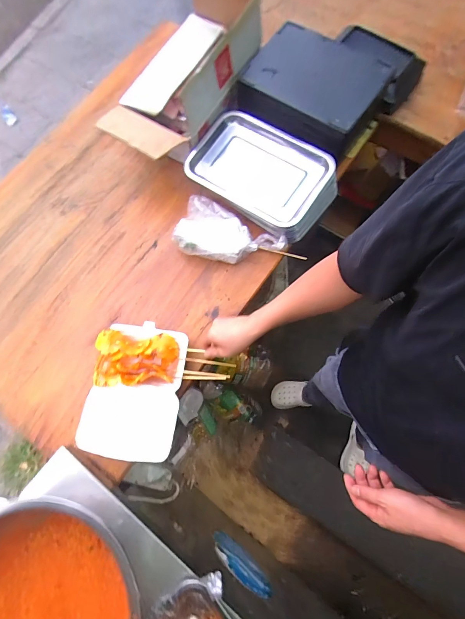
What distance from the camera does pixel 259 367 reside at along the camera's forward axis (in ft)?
3.442

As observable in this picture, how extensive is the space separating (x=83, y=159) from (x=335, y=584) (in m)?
1.684

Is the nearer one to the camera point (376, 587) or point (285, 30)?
point (285, 30)

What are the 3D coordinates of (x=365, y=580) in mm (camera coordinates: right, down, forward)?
(500, 1023, 1144)

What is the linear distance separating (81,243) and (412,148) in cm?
90.1

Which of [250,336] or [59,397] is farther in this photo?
[59,397]

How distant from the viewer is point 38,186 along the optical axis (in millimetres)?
810

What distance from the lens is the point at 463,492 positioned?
1.824ft

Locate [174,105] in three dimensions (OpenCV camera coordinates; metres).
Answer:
(-0.143, -0.503, 0.741)

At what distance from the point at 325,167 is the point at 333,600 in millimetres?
1475

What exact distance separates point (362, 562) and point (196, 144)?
60.94 inches

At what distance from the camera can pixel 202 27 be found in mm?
844

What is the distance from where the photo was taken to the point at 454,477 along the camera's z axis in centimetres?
56.4

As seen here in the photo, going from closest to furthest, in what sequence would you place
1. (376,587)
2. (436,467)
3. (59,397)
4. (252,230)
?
(436,467), (59,397), (252,230), (376,587)

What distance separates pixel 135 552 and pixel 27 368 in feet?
1.492

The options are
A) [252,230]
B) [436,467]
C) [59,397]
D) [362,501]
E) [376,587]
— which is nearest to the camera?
[362,501]

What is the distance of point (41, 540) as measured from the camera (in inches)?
21.28

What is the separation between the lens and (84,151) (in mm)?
842

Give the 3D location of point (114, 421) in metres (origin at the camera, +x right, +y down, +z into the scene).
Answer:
(-0.237, 0.225, 0.600)

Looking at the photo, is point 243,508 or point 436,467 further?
point 243,508

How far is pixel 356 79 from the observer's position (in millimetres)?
809

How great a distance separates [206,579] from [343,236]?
3.971 feet

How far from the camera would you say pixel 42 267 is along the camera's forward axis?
0.751m
